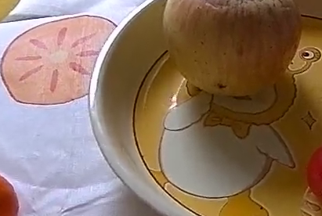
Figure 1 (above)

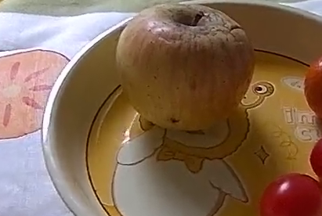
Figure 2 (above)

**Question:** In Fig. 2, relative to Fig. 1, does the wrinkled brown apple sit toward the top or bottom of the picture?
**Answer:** bottom

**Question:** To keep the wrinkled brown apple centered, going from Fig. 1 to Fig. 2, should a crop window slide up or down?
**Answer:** down

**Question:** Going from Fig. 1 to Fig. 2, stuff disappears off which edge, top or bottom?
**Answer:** bottom

